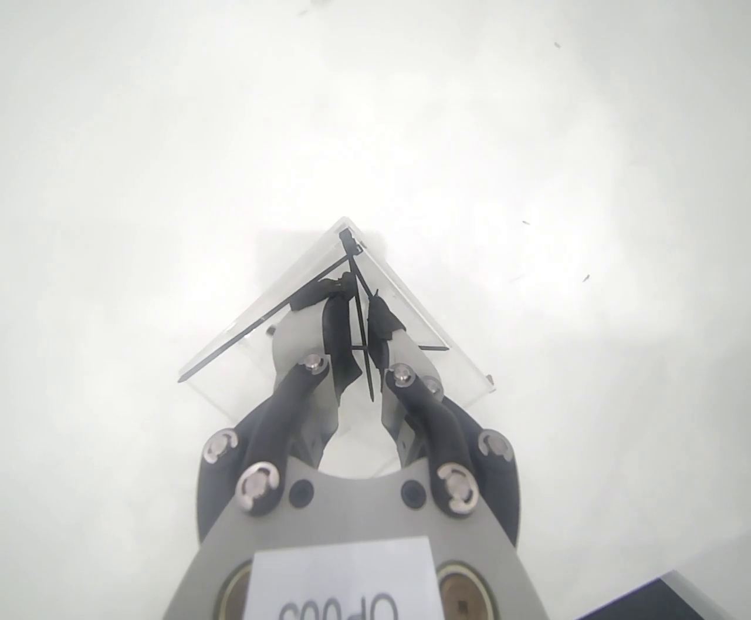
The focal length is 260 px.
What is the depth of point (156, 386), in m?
0.154
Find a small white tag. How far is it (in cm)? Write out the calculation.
Location: (379, 580)
Opposite edges: (250, 578), (436, 578)
Size in pixels = 436 - 250 = 186 px
Physical size ≈ 3.3 cm
Distance = focal length · physical size / size in pixels = 260 · 3.3 / 186 = 4.6 cm
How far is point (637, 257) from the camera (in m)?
0.143
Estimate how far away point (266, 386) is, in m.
0.155
